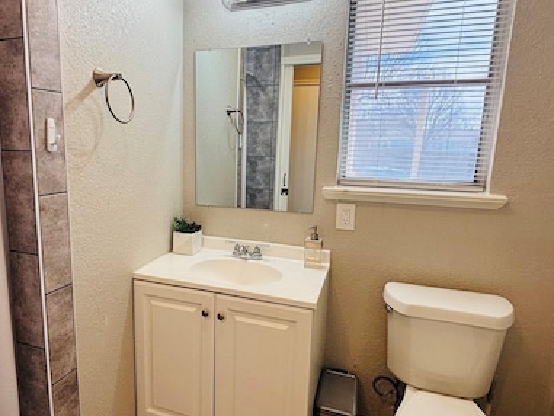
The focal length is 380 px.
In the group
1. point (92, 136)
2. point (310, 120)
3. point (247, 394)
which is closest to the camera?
point (92, 136)

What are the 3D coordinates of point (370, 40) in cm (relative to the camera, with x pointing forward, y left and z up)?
(175, -39, 73)

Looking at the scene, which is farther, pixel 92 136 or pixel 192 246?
pixel 192 246

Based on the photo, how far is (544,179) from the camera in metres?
1.64

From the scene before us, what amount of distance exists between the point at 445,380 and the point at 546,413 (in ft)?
1.76

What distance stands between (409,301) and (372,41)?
3.65ft

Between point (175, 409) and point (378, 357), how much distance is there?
0.97 meters

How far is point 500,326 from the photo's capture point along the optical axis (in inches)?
60.6

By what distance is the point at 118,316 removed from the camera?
4.95 feet

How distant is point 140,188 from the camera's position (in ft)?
5.27

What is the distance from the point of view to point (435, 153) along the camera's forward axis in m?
1.76

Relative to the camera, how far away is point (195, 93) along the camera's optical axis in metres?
1.92

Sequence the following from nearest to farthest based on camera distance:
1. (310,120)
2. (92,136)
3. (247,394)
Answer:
1. (92,136)
2. (247,394)
3. (310,120)

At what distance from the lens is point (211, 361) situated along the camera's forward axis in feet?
5.09

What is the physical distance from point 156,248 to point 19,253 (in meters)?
0.72

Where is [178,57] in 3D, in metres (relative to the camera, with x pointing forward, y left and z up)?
(1.84, 0.50, 0.74)

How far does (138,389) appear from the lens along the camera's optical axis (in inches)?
65.8

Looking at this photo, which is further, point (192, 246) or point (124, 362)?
point (192, 246)

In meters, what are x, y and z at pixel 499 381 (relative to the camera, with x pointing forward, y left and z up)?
(1.81, -0.94, -0.75)

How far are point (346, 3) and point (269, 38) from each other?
356 mm

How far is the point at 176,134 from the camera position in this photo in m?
1.89

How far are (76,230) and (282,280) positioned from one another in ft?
2.78

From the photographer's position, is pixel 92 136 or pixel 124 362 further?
pixel 124 362
